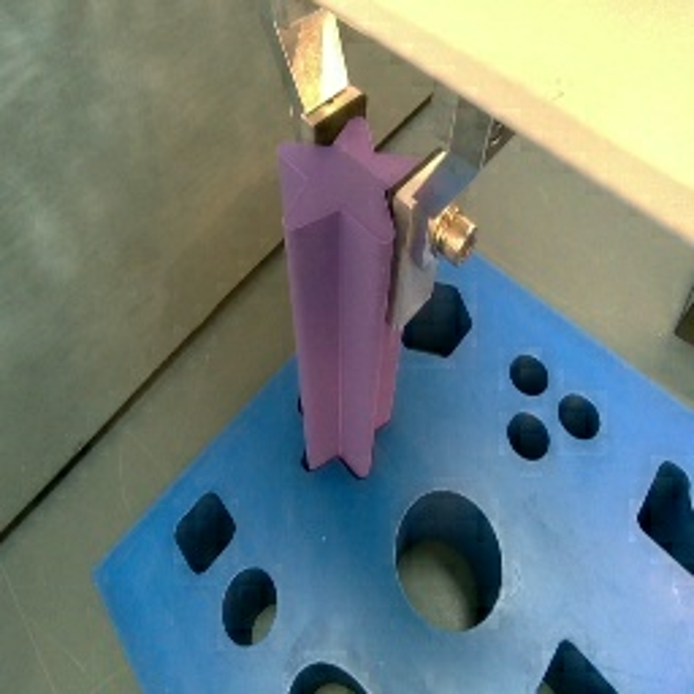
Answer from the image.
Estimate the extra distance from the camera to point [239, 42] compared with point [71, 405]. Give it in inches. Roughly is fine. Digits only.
2

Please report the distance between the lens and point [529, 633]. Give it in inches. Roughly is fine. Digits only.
6

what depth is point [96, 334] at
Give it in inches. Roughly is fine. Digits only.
10

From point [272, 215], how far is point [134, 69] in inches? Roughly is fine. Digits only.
5

